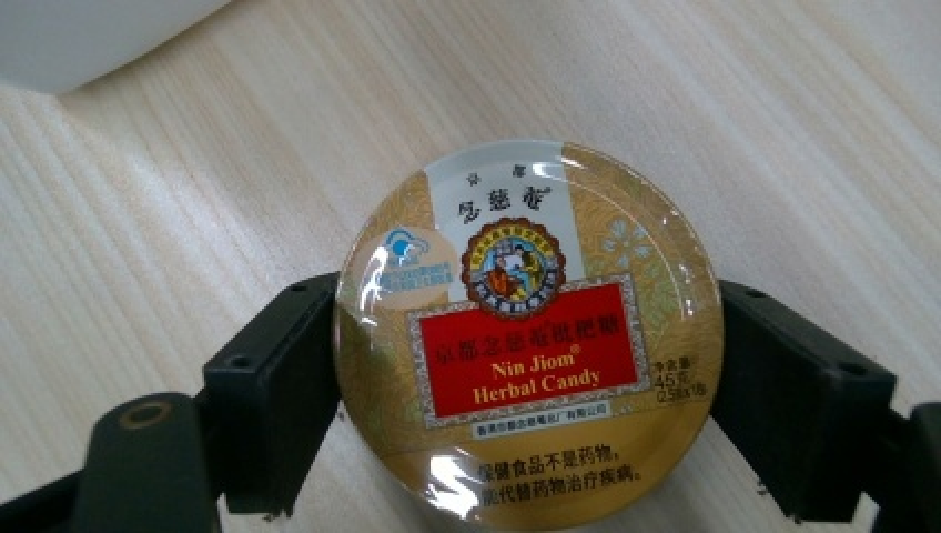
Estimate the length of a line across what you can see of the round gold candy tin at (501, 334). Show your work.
Real size ≈ 6.0 cm
Edge pixels: (336, 334), (722, 334)
Size in the image = 722 - 336 = 386 px
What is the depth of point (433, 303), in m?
0.09
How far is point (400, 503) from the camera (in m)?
0.11
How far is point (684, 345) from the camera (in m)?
0.08
